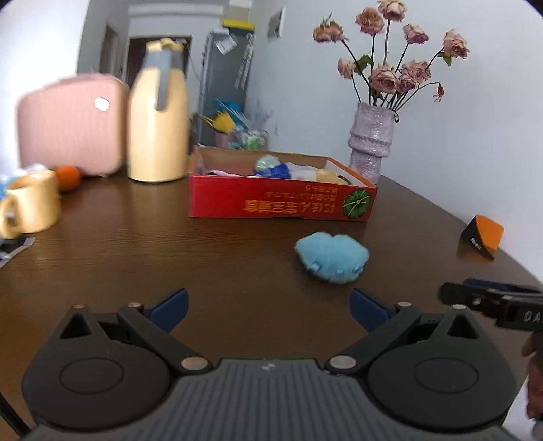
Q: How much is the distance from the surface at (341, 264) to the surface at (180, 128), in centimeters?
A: about 43 centimeters
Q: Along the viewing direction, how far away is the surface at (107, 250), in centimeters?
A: about 28 centimeters
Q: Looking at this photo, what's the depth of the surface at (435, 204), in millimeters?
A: about 675 millimeters
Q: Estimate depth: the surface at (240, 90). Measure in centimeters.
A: about 281 centimeters
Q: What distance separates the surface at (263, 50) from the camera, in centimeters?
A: about 219 centimeters
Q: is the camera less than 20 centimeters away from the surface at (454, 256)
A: no
